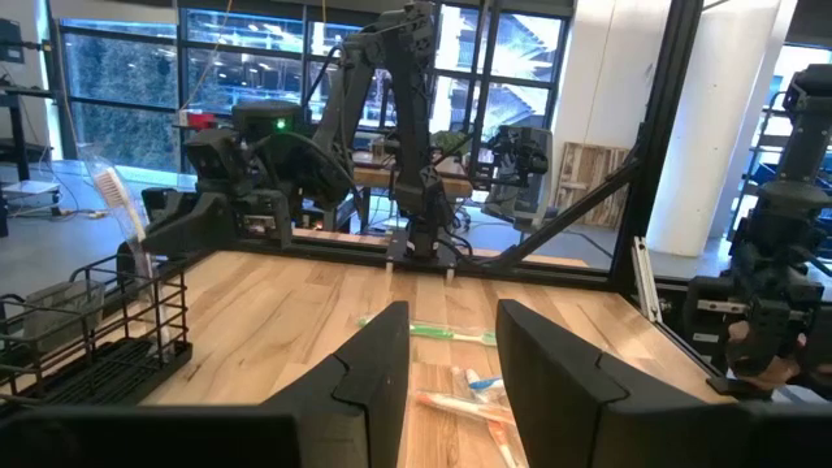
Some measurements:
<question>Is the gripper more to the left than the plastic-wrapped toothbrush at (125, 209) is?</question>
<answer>No.</answer>
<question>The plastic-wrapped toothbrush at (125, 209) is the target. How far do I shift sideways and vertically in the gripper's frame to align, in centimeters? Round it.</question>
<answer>left: 25 and down: 4</answer>
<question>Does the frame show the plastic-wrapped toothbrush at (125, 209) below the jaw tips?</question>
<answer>No.</answer>
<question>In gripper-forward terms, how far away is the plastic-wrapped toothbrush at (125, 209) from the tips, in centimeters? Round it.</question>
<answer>23</answer>
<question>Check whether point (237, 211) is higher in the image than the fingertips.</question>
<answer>Yes.</answer>
